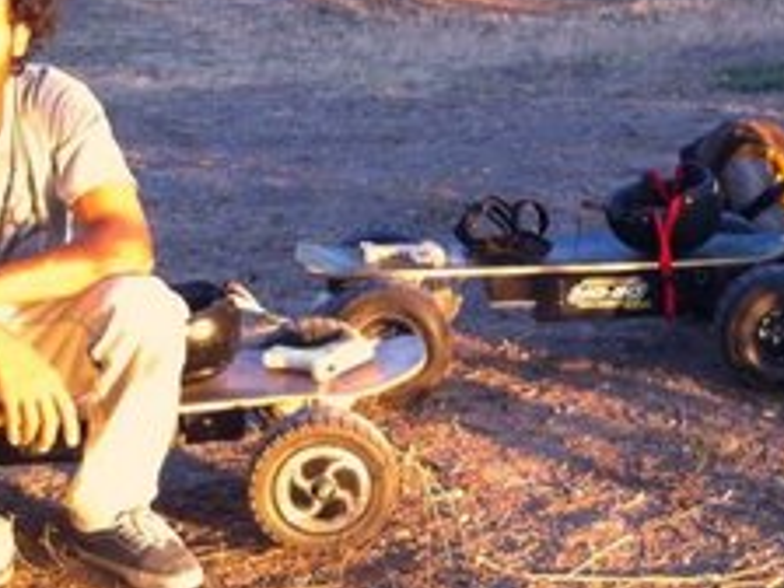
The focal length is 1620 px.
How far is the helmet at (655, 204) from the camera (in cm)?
493.0
